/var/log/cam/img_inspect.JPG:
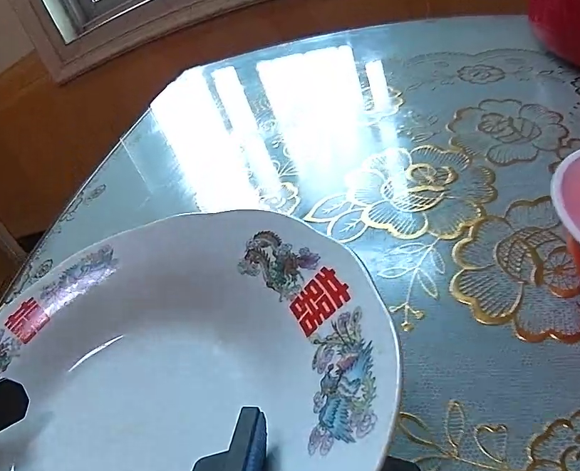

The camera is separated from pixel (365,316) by 12.1 cm.
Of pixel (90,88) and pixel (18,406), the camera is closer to pixel (18,406).
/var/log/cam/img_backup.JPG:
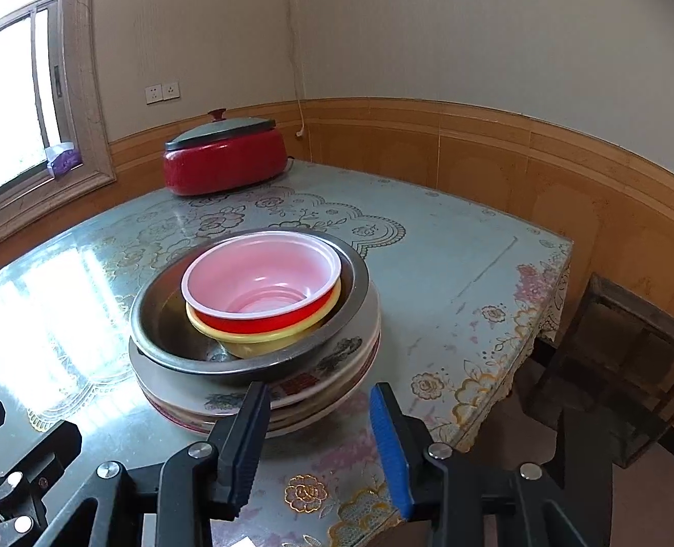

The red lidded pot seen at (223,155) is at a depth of 64.1 cm.
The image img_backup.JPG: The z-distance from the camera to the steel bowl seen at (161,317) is 21.5 cm.
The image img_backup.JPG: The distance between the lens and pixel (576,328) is 84.3 cm.
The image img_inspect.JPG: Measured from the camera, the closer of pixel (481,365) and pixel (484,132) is pixel (481,365).
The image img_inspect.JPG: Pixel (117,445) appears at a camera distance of 14.6 cm.
